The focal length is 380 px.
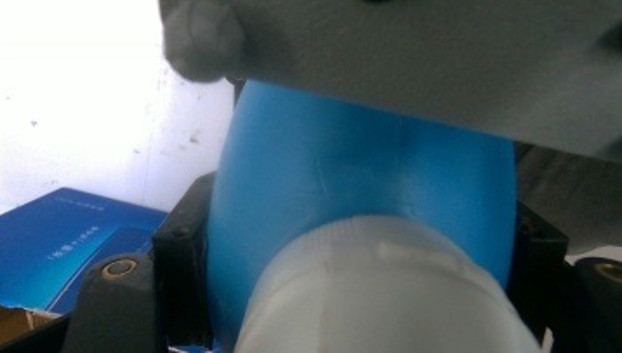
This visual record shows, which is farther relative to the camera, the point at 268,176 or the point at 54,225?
the point at 54,225

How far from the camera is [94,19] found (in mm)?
321

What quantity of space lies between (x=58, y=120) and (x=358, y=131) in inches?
14.90

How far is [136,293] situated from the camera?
6.3 cm

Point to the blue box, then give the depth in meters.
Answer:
(44, 244), 0.276 meters

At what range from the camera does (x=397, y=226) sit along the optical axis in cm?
6.2

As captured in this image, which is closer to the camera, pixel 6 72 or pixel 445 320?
pixel 445 320

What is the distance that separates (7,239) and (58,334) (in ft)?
0.913

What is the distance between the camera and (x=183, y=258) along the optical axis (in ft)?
0.242

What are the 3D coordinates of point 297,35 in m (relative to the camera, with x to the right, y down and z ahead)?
(-0.002, -0.019, 0.051)

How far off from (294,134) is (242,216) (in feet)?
0.061

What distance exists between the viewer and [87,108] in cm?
34.5

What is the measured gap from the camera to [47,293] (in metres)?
0.232

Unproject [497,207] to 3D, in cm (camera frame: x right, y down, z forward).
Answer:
(3.7, 0.6, 7.5)

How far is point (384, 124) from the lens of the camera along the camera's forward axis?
0.224 ft

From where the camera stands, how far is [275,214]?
6.9 cm

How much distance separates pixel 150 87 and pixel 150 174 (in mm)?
84

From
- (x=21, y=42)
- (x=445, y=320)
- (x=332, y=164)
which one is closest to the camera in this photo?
(x=445, y=320)
